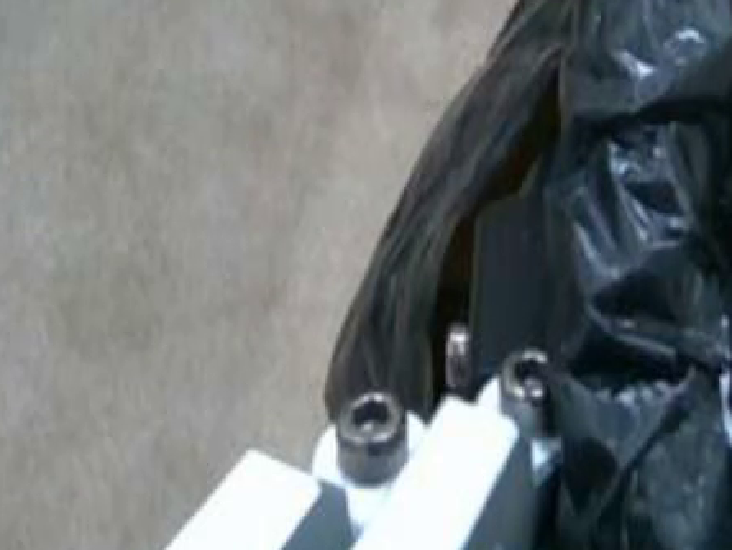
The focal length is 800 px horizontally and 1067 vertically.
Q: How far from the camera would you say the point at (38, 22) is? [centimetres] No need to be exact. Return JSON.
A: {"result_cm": 66}
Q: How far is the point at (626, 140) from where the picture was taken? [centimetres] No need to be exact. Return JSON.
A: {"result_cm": 9}
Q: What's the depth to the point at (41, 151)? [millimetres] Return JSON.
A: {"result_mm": 624}
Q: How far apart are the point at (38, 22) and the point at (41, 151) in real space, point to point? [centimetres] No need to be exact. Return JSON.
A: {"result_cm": 9}
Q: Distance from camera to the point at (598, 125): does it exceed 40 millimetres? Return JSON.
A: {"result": true}
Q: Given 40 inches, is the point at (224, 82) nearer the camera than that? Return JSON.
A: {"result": true}
